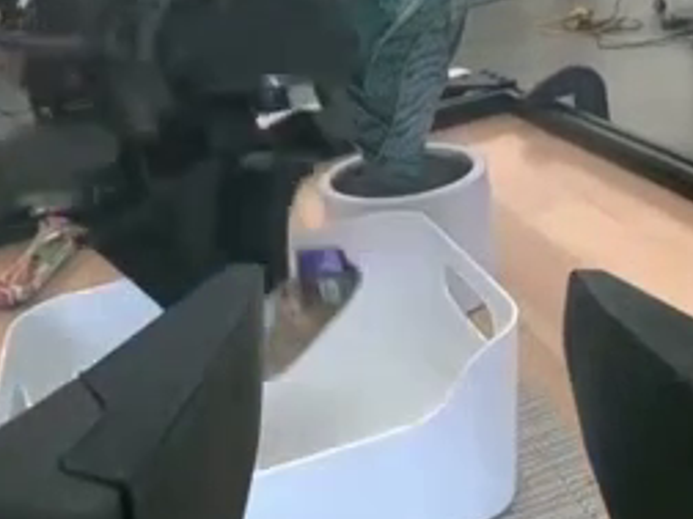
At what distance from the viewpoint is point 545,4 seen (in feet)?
13.831

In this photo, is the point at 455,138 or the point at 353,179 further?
the point at 455,138

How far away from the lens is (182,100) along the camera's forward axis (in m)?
0.326

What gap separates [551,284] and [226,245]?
23.3 cm

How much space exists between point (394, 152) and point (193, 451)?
418mm

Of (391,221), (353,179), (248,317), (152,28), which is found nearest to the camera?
(248,317)

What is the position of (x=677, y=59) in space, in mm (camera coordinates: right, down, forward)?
(1500, -912, 3952)

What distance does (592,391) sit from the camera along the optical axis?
99 mm

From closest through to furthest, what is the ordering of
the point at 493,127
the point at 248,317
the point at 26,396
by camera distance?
1. the point at 248,317
2. the point at 26,396
3. the point at 493,127

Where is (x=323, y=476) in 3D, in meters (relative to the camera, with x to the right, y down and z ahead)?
(-0.008, 0.076, 0.322)

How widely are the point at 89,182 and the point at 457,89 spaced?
0.579m

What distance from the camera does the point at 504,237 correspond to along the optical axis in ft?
1.902

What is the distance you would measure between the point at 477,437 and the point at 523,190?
338 millimetres

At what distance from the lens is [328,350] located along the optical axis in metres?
0.455

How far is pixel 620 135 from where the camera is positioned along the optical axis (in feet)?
2.250

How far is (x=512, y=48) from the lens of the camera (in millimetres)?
4047

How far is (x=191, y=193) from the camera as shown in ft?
1.081

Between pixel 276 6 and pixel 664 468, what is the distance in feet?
0.880

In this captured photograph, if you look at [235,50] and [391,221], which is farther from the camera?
[391,221]

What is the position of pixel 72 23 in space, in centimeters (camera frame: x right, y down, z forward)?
(-9.8, -8.5, 31.0)

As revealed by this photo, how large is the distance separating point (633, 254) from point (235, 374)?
0.473 metres

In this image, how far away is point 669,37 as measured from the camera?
4.225 m

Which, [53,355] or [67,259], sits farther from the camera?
[67,259]
